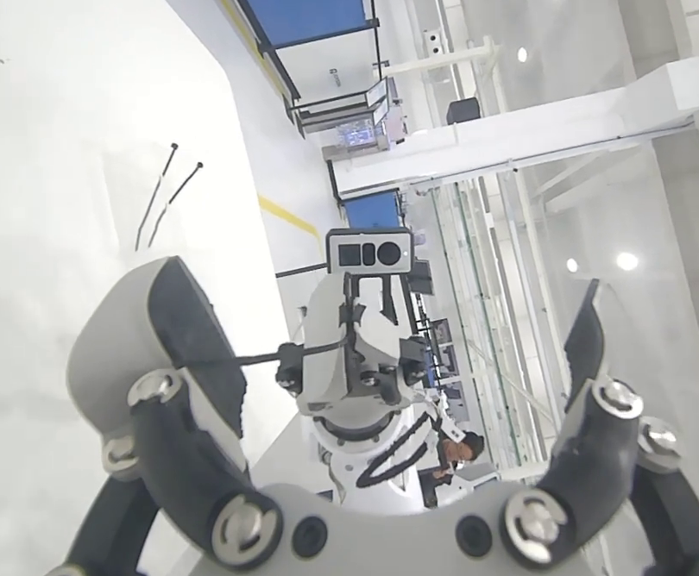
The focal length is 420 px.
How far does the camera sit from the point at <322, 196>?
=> 4.30 m
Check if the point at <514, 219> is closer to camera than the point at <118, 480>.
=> no
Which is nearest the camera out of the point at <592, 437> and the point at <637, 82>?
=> the point at <592, 437>
